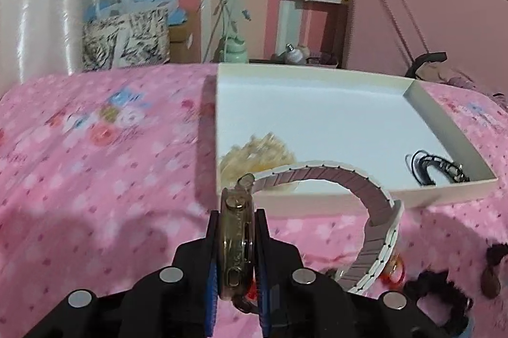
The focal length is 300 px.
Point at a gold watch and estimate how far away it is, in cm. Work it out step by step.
Position in the image: (234, 249)
Edges: (218, 239), (254, 239)
Apparent size = 254 - 218 = 36 px
Real size ~ 1.1 cm
Distance = focal length * real size / apparent size = 300 * 1.1 / 36 = 9.2 cm
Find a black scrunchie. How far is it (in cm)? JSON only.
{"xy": [441, 291], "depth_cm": 17.3}
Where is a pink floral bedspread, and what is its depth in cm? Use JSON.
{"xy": [69, 187], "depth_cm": 24.6}
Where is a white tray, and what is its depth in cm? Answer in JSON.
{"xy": [333, 125], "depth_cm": 35.7}
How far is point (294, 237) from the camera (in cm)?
23.3
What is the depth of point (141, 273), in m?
0.195
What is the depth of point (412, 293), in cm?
17.5
